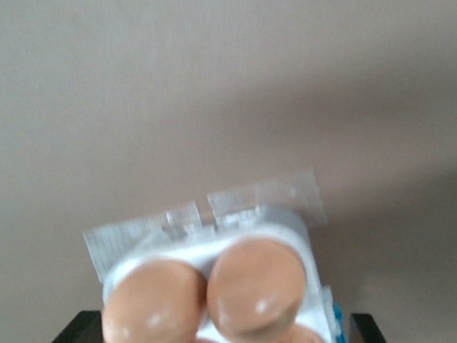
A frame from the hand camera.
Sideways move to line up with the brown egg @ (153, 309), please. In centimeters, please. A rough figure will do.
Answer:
left by 3
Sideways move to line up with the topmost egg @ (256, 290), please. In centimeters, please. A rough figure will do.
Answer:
right by 1
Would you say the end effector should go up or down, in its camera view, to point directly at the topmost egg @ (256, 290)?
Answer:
up
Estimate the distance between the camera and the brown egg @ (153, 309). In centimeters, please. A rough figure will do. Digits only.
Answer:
16
